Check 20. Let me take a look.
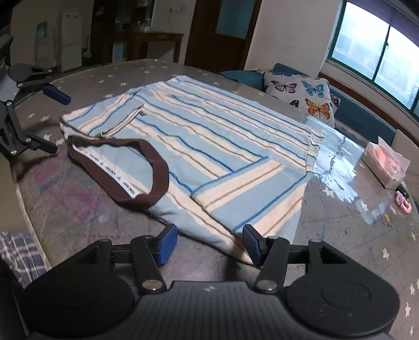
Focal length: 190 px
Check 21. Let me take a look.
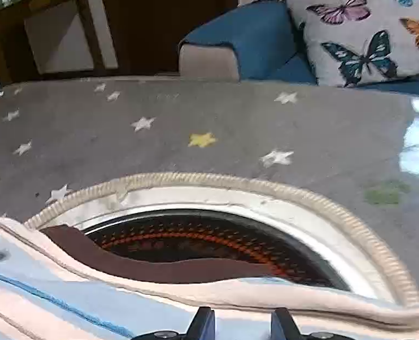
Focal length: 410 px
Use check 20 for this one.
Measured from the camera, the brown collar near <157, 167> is 218 mm away.
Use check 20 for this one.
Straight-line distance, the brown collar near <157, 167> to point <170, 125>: 118 mm.
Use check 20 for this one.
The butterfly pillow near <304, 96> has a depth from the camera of 1309 mm.
